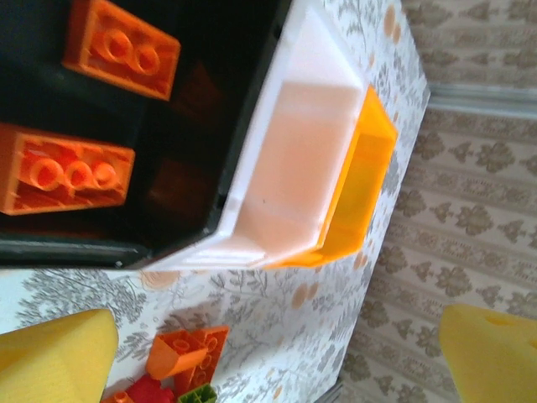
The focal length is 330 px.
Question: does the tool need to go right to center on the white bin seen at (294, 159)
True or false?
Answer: True.

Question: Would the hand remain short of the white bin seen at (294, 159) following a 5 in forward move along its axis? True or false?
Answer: True.

